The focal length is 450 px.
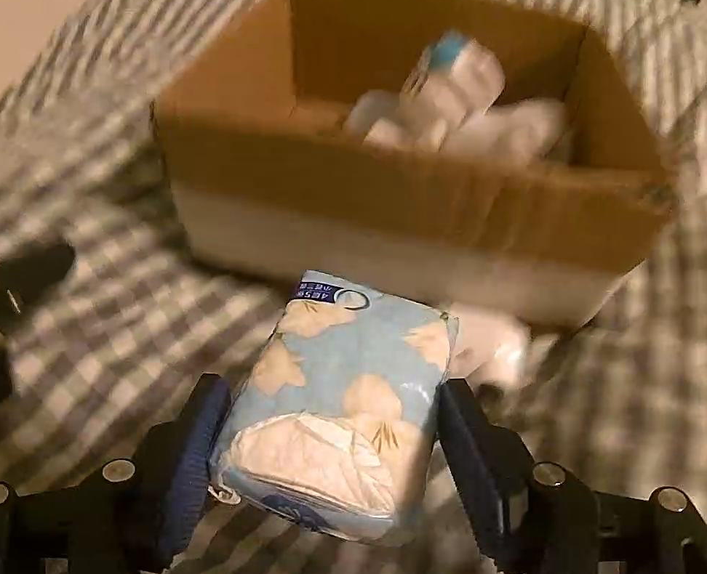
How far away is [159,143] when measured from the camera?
0.162 metres

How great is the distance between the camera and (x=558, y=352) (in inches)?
8.07

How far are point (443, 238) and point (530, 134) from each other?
0.111 meters

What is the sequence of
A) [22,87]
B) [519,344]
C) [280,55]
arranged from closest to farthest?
[519,344] → [280,55] → [22,87]

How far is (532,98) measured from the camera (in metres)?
0.289

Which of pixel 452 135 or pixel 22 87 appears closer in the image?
pixel 452 135

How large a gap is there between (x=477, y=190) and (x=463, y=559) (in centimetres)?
12.1

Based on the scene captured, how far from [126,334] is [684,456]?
0.715 ft

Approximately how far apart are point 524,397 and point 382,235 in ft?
0.309

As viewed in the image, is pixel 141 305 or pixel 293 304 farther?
pixel 141 305

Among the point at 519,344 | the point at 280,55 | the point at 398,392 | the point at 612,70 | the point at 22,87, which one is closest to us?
the point at 398,392

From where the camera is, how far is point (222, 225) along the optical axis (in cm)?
19.6

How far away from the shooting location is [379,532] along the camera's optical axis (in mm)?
88

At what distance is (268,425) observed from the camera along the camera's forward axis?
9.5cm

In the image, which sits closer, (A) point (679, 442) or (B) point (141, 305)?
(A) point (679, 442)

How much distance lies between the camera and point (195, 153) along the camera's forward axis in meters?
0.163

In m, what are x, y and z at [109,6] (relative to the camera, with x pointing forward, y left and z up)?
(0.378, 0.272, 0.315)

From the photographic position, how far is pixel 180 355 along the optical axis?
18.6cm

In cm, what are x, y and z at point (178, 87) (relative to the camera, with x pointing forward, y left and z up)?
(16.6, 7.3, 8.4)

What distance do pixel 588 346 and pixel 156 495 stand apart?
18.4 cm

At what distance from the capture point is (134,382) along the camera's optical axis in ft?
0.538

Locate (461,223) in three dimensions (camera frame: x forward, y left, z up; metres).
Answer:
(0.163, -0.040, 0.023)

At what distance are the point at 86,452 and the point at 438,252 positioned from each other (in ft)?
0.514
